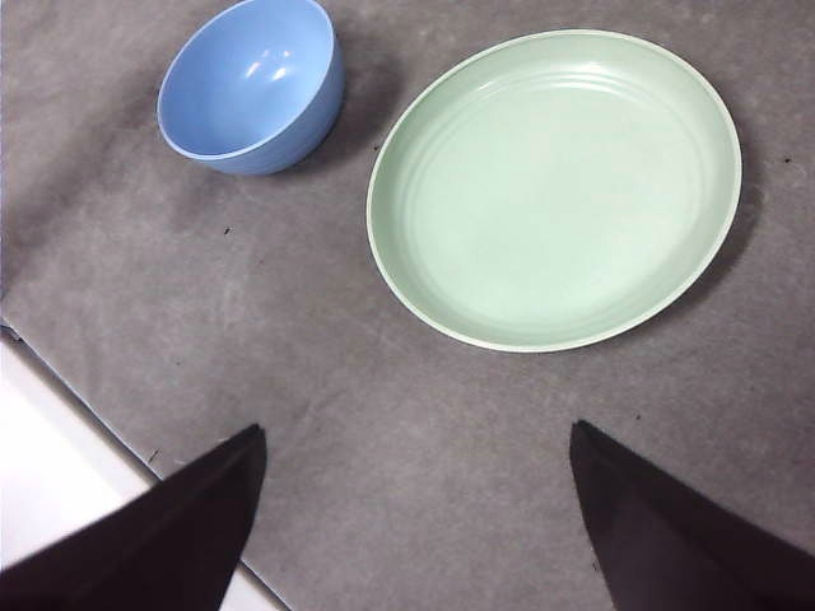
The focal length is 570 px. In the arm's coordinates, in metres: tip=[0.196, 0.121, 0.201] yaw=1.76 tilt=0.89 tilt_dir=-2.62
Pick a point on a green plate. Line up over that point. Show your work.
Green plate: pixel (553, 191)
Going straight down, the gripper lands at: (553, 522)
Offset right in the picture ≈ 0.018 m
Offset up in the picture ≈ 0.179 m
Picture right, in the arm's axes = (cos(yaw), sin(yaw)) = (cos(1.76), sin(1.76)) = (-0.188, 0.982)
Picture up, in the arm's axes = (-sin(yaw), cos(yaw)) = (-0.982, -0.188)
Move = offset right * picture right + offset up * picture up = 0.018 * (-0.188, 0.982) + 0.179 * (-0.982, -0.188) = (-0.179, -0.016) m
Target = tip + move = (0.196, 0.121) + (-0.179, -0.016) = (0.017, 0.105) m
Distance to move = sqrt((-0.179)^2 + (-0.016)^2) = 0.180 m
Already lined up (within 0.02 m)? 0.180 >= 0.02, so no
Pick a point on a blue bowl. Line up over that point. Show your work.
Blue bowl: pixel (250, 96)
Going straight down, the gripper lands at: (553, 522)
Offset right in the picture ≈ -0.195 m
Offset up in the picture ≈ 0.306 m
Picture right, in the arm's axes = (cos(yaw), sin(yaw)) = (cos(1.76), sin(1.76)) = (-0.188, 0.982)
Picture up, in the arm's axes = (-sin(yaw), cos(yaw)) = (-0.982, -0.188)
Move = offset right * picture right + offset up * picture up = -0.195 * (-0.188, 0.982) + 0.306 * (-0.982, -0.188) = (-0.264, -0.249) m
Target = tip + move = (0.196, 0.121) + (-0.264, -0.249) = (-0.068, -0.128) m
Distance to move = sqrt((-0.264)^2 + (-0.249)^2) = 0.363 m
Already lined up (within 0.02 m)? 0.363 >= 0.02, so no
